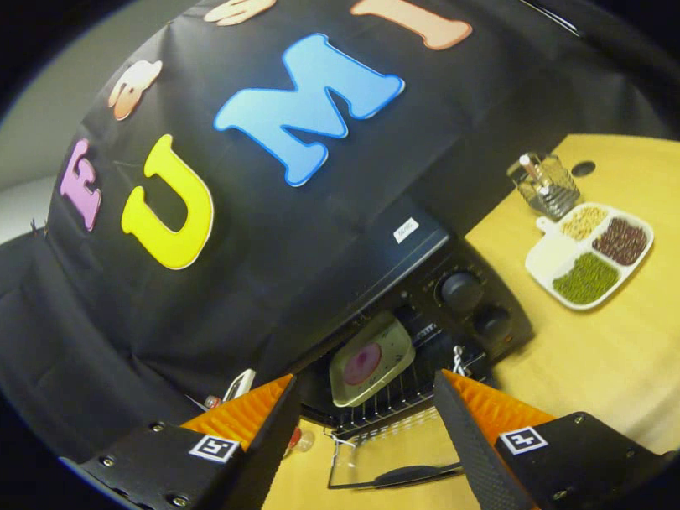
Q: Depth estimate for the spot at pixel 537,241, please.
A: 338 millimetres
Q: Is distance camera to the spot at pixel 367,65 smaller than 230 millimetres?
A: No
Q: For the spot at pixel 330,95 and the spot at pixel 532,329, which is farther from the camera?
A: The spot at pixel 330,95
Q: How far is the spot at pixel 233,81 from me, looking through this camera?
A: 432 millimetres
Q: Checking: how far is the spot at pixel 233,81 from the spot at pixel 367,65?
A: 285 millimetres
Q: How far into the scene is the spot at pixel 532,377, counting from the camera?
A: 201 millimetres
